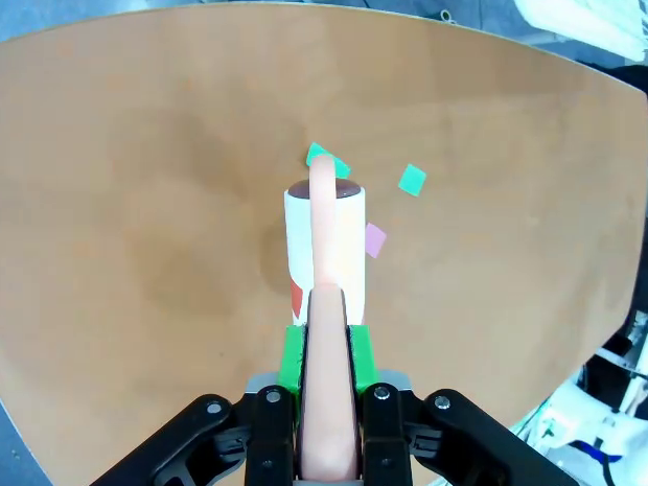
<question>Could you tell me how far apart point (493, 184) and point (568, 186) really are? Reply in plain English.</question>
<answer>~0.19 metres</answer>
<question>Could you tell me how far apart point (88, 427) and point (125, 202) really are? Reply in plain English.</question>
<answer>~0.18 metres</answer>
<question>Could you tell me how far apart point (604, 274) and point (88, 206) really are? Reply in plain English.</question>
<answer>~0.81 metres</answer>
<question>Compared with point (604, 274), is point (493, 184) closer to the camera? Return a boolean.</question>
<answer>true</answer>
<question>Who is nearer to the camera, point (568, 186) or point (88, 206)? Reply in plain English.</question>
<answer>The closer one is point (88, 206).</answer>
